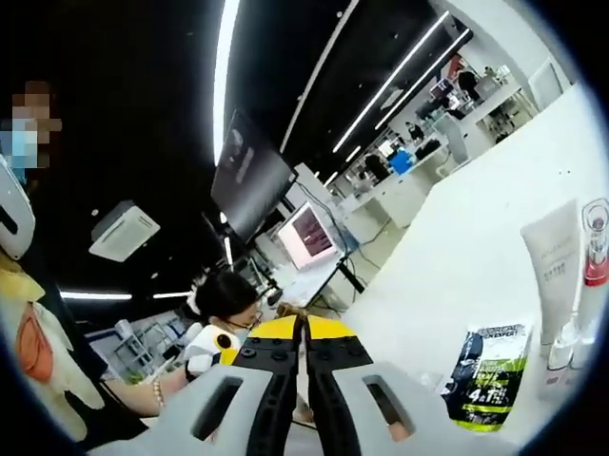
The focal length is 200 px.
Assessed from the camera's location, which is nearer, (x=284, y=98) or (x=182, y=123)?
(x=182, y=123)

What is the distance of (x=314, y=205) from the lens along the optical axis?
29.61 inches

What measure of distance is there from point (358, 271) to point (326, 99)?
316.9 cm

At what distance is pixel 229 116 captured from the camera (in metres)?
2.276

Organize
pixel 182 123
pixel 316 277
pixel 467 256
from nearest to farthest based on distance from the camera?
pixel 467 256
pixel 316 277
pixel 182 123

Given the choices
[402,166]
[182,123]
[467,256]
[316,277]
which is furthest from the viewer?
[402,166]

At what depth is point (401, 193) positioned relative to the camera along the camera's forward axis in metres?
2.515

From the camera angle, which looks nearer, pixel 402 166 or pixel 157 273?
pixel 402 166

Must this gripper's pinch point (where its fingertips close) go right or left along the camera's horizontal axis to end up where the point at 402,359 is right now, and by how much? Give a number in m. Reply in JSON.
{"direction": "right", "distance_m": 0.171}

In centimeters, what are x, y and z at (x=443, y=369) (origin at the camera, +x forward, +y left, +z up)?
(18.5, -21.0, -20.6)

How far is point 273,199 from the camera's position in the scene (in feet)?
2.325

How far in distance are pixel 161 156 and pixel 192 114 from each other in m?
0.649

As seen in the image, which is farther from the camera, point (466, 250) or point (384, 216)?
point (384, 216)

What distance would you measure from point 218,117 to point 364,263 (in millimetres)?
2852

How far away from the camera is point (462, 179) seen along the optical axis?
2.234ft

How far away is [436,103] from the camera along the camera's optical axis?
3321 millimetres

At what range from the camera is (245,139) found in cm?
66.2

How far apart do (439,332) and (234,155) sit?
2.793 ft

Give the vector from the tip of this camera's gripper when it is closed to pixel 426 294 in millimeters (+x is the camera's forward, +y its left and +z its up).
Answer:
(252, -275, -93)

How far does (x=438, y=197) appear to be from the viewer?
2.618 ft

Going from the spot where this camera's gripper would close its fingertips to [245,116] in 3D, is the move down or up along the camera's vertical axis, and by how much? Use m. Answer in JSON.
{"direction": "up", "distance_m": 0.452}

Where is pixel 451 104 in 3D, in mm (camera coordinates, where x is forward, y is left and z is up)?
(2878, -3326, 2757)

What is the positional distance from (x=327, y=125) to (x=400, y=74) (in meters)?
2.479

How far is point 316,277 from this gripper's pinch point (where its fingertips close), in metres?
0.619

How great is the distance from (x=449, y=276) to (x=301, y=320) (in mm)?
417

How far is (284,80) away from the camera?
2.235 metres

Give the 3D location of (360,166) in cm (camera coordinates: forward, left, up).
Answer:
(503.2, -156.4, 166.3)
